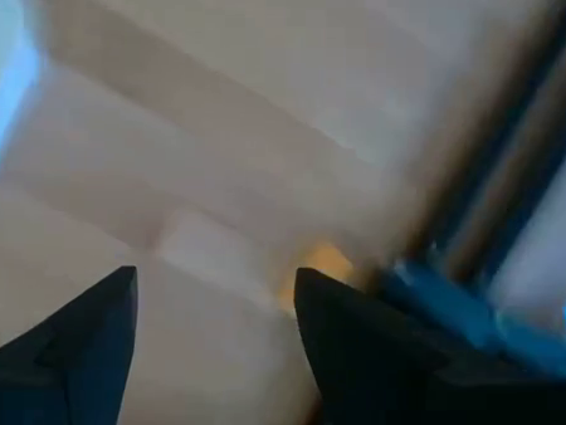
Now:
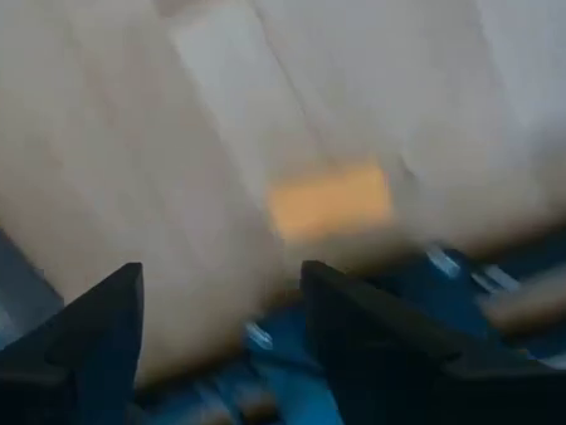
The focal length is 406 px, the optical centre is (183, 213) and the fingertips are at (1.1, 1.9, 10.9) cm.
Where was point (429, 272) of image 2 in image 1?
[406, 286]
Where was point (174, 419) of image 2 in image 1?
out of view
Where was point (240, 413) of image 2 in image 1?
out of view
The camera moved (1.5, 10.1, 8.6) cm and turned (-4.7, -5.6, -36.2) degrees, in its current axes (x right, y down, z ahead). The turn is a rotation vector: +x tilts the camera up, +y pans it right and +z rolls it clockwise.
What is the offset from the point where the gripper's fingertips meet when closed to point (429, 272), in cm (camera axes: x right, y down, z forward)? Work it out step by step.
Same point in image 1: (406, 286)
Lens distortion: small
Corrected for the turn = (406, 286) rotated by (4.7, 5.6, 36.2) degrees = (371, 389)
Disparity in y = 389 - 272 = 117 px
Pixels from centre = 389 - 213 = 176 px
Depth = (focal length · move down - pixels from centre · move ahead) / disparity = (406 · 10.1 - 176 · 8.6) / 117 = (4100.6 - 1513.6) / 117 = 2587 / 117 = 22.1 cm
Right of the camera = (x - centre x) · depth / focal length = (429 - 183) · 22.1 / 406 = 13.4 cm
Down from the camera = (y - centre y) · depth / focal length = (272 - 213) · 22.1 / 406 = 3.2 cm
From the fingertips = (right, down, depth) - fingertips = (13.4, 3.2, 22.1) - (1.1, 1.9, 10.9) = (12.3, 1.3, 11.2) cm
If I closed now, would that point be between the fingertips? no
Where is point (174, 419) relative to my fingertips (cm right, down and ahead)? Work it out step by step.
Same point in image 1: out of view, so can't triangulate
Estimated depth ≈ 26.7 cm
Right of the camera = (x - centre x) · depth / focal length = (174 - 183) · 26.7 / 406 = -0.6 cm
Down from the camera = (y - centre y) · depth / focal length = (419 - 213) · 26.7 / 406 = 13.5 cm
From the fingertips = (right, down, depth) - fingertips = (-0.6, 13.5, 26.7) - (1.1, 1.9, 10.9) = (-1.7, 11.6, 15.8) cm
If I closed now, would that point be between the fingertips? no
